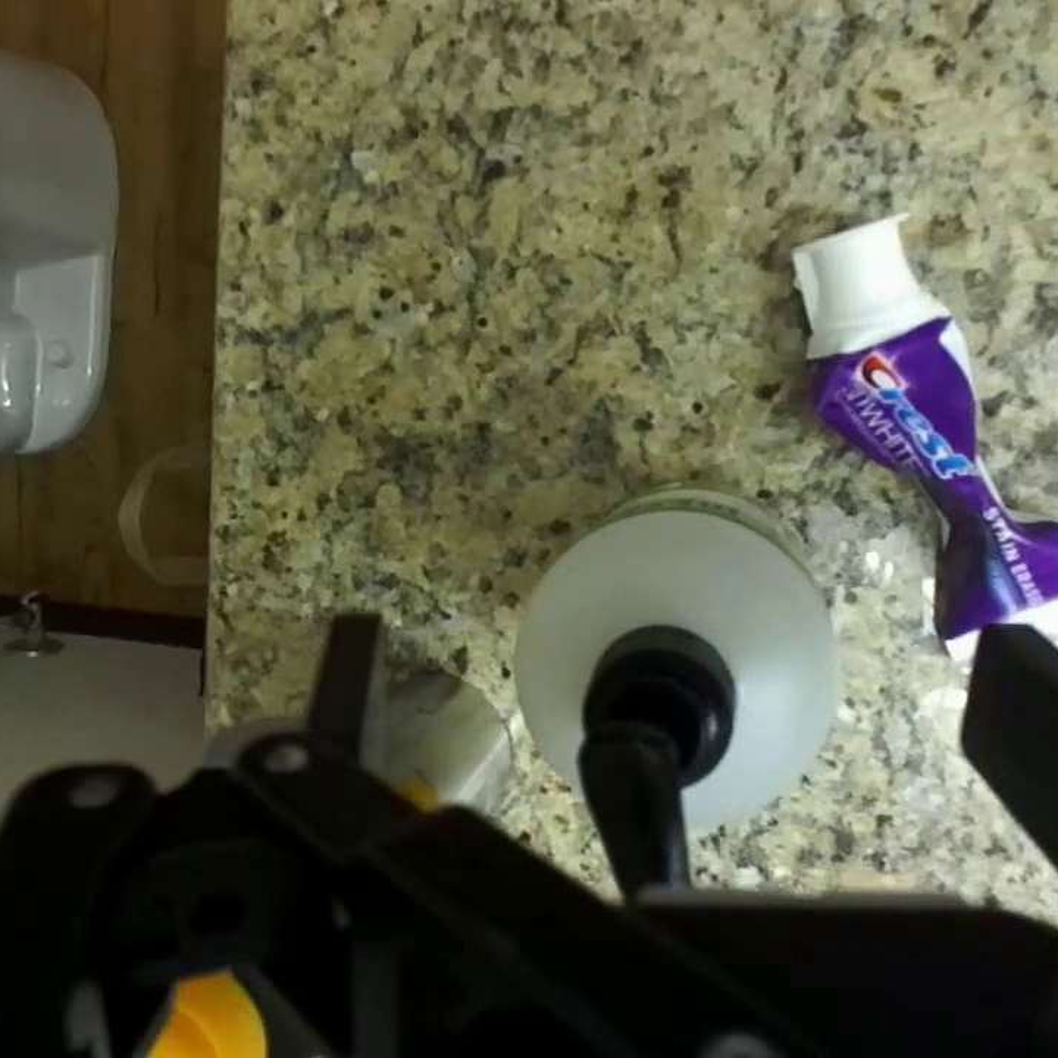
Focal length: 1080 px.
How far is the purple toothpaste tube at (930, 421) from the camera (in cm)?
28.5
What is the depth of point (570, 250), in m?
0.331
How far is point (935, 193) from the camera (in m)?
0.303
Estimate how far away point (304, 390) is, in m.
0.357
